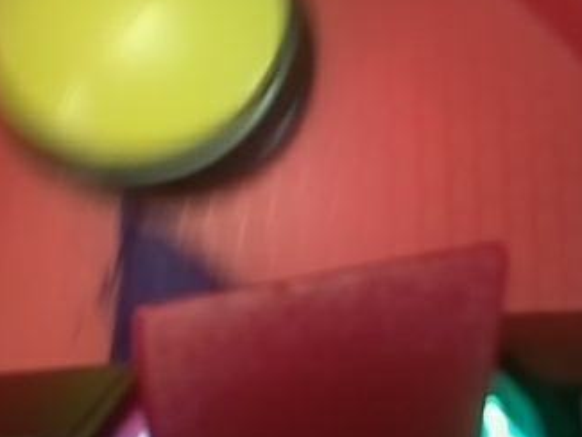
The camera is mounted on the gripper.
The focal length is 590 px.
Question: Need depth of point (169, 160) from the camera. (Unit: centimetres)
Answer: 13.8

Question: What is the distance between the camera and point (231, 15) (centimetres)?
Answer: 13.5

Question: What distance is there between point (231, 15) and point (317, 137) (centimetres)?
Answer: 4.6

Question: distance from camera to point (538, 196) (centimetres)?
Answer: 16.8

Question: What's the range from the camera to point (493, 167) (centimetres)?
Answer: 16.8

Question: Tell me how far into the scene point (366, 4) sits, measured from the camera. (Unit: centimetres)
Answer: 17.2

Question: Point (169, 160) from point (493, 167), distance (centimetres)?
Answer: 9.2

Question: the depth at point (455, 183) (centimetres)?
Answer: 16.7

